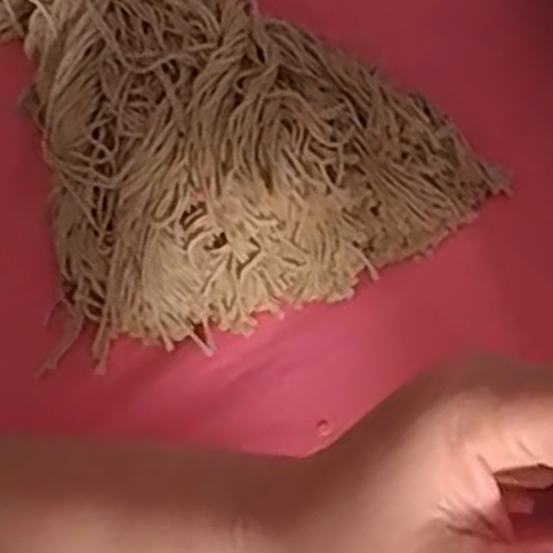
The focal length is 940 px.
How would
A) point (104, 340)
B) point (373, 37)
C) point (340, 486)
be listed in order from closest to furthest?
point (340, 486), point (104, 340), point (373, 37)

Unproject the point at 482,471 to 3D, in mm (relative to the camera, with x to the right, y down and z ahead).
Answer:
(48, 45, 217)

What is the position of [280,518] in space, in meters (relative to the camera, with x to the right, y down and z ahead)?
(0.001, 0.062, 0.244)

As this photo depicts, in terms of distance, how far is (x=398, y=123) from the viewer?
0.456 m

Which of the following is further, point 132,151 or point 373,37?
point 373,37

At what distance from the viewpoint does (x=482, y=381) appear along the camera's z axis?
22.0 cm

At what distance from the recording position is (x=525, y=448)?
0.211 metres

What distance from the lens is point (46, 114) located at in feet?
1.573

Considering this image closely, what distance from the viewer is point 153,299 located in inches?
17.42

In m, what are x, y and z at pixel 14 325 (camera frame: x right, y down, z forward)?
(-0.125, 0.023, 0.465)

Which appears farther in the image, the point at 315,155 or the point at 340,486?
the point at 315,155

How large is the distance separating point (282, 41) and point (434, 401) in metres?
0.302

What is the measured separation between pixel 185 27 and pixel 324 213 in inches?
4.73

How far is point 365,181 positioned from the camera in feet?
1.480

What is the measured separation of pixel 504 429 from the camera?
21.1 cm

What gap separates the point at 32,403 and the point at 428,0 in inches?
13.37

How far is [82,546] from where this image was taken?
0.289 m

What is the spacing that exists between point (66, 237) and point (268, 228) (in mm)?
98

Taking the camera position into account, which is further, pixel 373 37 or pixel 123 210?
pixel 373 37

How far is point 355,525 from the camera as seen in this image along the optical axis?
230 millimetres

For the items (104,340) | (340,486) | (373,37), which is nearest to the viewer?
(340,486)

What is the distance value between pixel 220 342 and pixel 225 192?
0.228 ft
